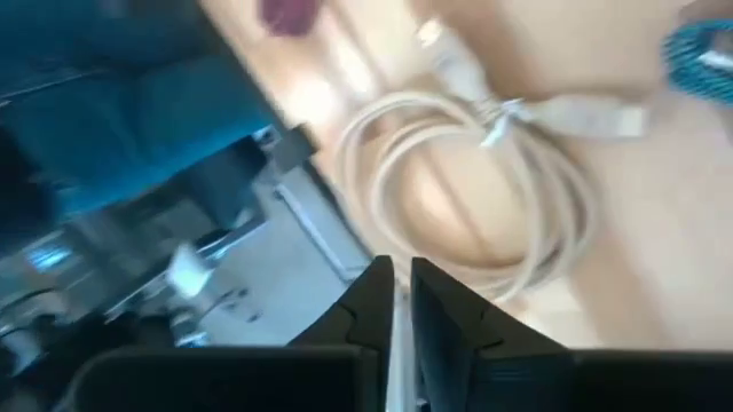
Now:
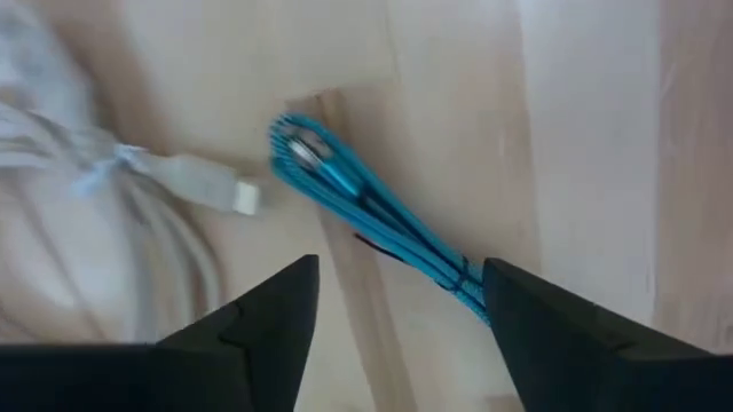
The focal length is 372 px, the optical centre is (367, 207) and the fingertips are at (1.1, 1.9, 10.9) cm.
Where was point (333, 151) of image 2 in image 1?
out of view
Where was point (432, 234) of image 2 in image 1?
out of view
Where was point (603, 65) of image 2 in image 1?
out of view
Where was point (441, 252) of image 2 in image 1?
out of view
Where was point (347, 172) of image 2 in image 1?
out of view
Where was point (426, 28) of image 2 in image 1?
out of view
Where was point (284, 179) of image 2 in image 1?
[683, 90]
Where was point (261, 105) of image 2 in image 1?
[644, 30]
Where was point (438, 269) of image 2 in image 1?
out of view
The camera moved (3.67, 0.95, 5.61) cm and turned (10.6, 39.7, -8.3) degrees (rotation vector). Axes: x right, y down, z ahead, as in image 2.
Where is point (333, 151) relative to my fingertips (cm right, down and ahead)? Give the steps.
In image 1: out of view, so can't triangulate
Depth by eye ≈ 13.6 cm
Right of the camera = (x − centre x) × depth ÷ focal length = (333 − 367) × 13.6 ÷ 372 = -1.2 cm
Down from the camera = (y − centre y) × depth ÷ focal length = (151 − 207) × 13.6 ÷ 372 = -2.0 cm
From the fingertips = (right, down, depth) − fingertips = (-1.2, -2.0, 13.6) − (1.1, 1.9, 10.9) = (-2.3, -3.9, 2.7) cm
Would the fingertips close on that exact spot? no
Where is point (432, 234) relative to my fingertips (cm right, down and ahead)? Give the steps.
In image 1: out of view, so can't triangulate
Depth by eye ≈ 14.2 cm
Right of the camera = (x − centre x) × depth ÷ focal length = (432 − 367) × 14.2 ÷ 372 = 2.5 cm
Down from the camera = (y − centre y) × depth ÷ focal length = (234 − 207) × 14.2 ÷ 372 = 1.0 cm
From the fingertips = (right, down, depth) − fingertips = (2.5, 1.0, 14.2) − (1.1, 1.9, 10.9) = (1.4, -0.9, 3.3) cm
Would the fingertips close on that exact spot? no
